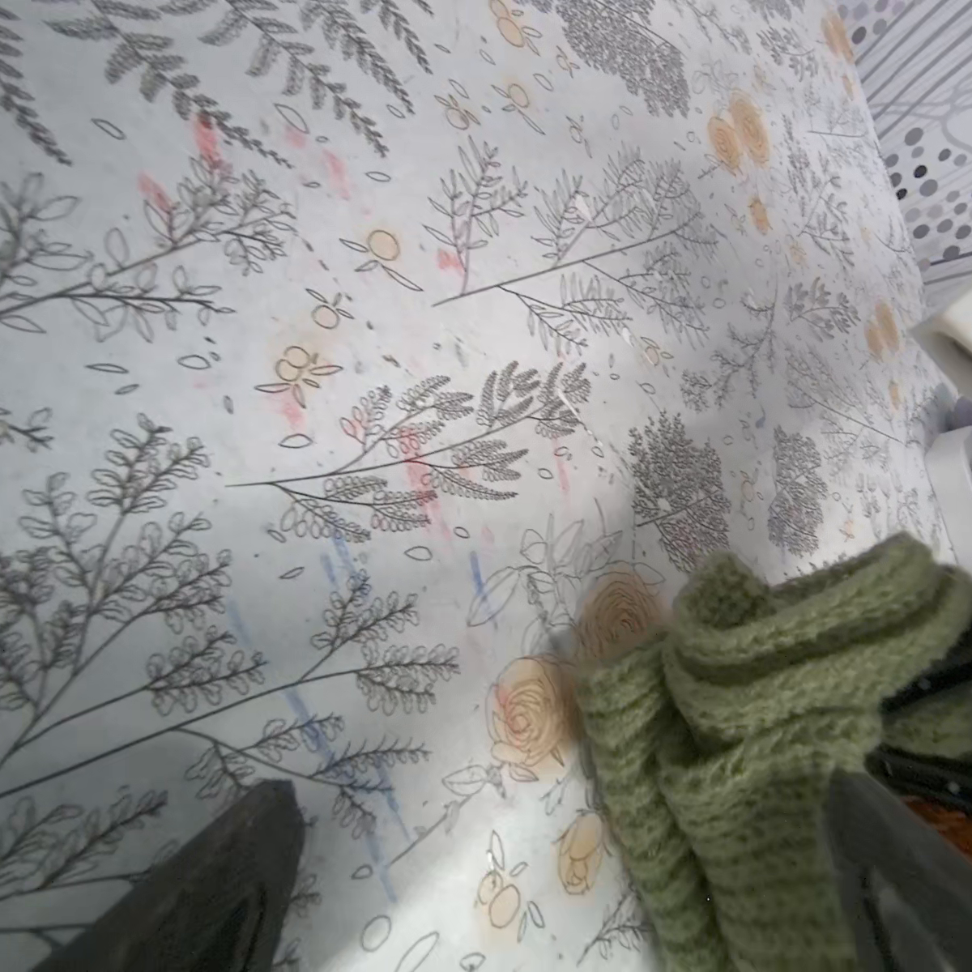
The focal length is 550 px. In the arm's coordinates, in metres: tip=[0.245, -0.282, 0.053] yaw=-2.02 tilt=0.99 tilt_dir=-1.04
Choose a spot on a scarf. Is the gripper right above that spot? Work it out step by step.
Scarf: at (734, 715)
Going straight down, the gripper lands at: (430, 765)
Gap right in the image ≈ 0.051 m
Gap up in the image ≈ 0.010 m
Image right, in the arm's axes = (cos(yaw), sin(yaw)) = (cos(-2.02), sin(-2.02)) = (-0.434, -0.901)
Image up, in the arm's axes = (-sin(yaw), cos(yaw)) = (0.901, -0.434)
Move = gap right * image right + gap up * image up = 0.051 * (-0.434, -0.901) + 0.010 * (0.901, -0.434) = (-0.013, -0.050) m
Target = tip + move = (0.245, -0.282) + (-0.013, -0.050) = (0.232, -0.332) m
Distance to move = sqrt((-0.013)^2 + (-0.050)^2) = 0.052 m
Lined up (within 0.02 m)? 0.052 >= 0.02, so no
